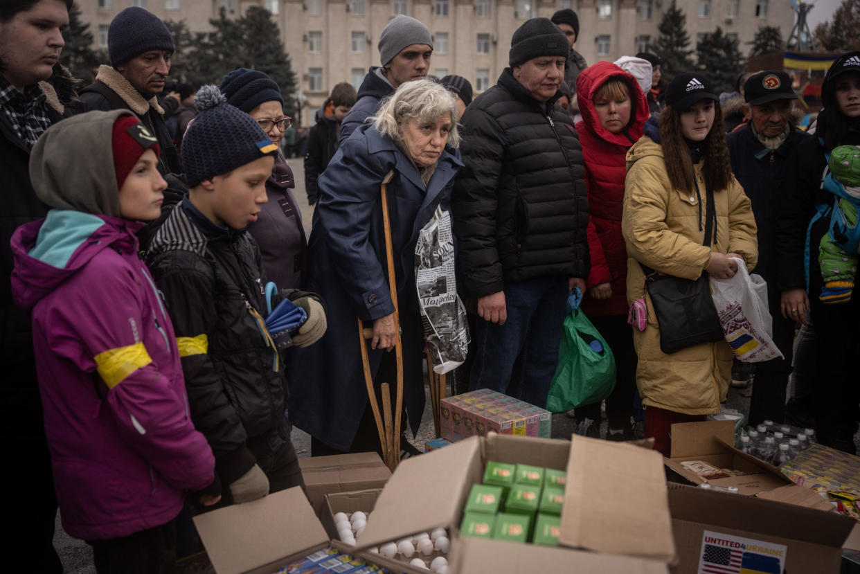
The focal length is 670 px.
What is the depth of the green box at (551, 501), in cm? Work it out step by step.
Endpoints: (554, 487), (549, 514)
True size: about 6.8 cm
Size in pixels = sqrt((554 - 549)^2 + (514 - 487)^2) = 27 px
Depth = focal length * true size / size in pixels = 670 * 6.8 / 27 = 168.7 cm
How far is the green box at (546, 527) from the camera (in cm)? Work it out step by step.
Endpoints: (546, 514), (546, 546)
True size: about 7.4 cm
Size in pixels = 546 - 514 = 32 px
Depth = focal length * true size / size in pixels = 670 * 7.4 / 32 = 154.9 cm
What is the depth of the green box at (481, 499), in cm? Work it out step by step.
Endpoints: (468, 497), (501, 501)
True size: about 8.5 cm
Size in pixels = sqrt((501 - 468)^2 + (501 - 497)^2) = 33 px
Depth = focal length * true size / size in pixels = 670 * 8.5 / 33 = 172.6 cm
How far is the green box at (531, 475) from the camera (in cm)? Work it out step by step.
Endpoints: (515, 473), (544, 477)
True size: about 7.8 cm
Size in pixels = sqrt((544 - 515)^2 + (477 - 473)^2) = 29 px
Depth = focal length * true size / size in pixels = 670 * 7.8 / 29 = 180.2 cm
